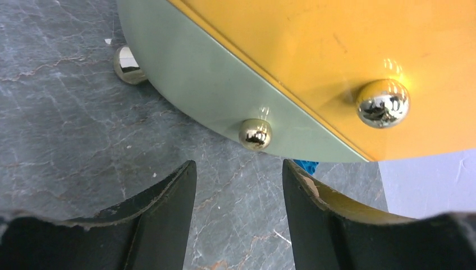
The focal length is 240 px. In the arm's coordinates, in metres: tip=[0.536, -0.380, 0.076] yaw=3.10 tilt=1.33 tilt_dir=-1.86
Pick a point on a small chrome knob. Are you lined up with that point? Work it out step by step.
Small chrome knob: at (382, 102)
Going straight down, the gripper lands at: (187, 178)
Error right in the picture ≈ 0.010 m
Error up in the picture ≈ 0.016 m
Picture right, in the arm's axes = (cos(yaw), sin(yaw)) = (cos(3.10), sin(3.10)) = (-0.999, 0.042)
Picture up, in the arm's axes = (-sin(yaw), cos(yaw)) = (-0.042, -0.999)
Move = error right × picture right + error up × picture up = 0.010 × (-0.999, 0.042) + 0.016 × (-0.042, -0.999) = (-0.011, -0.016) m
Goal = tip + move = (0.536, -0.380) + (-0.011, -0.016) = (0.525, -0.396) m
Length of the move = √((-0.011)² + (-0.016)²) = 0.019 m
Lined up (within 0.02 m)? 0.019 < 0.02, so yes
